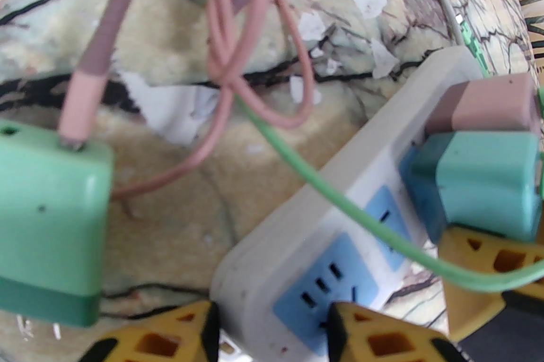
**Question:** How far laterally do the gripper fingers have to travel to be aligned with the white power strip at (x=245, y=286)?
**Answer:** 0.3 centimetres to the left

**Question:** Teleop question: on the wrist feed, do I drive up or down to aim at the white power strip at (x=245, y=286)?
**Answer:** up

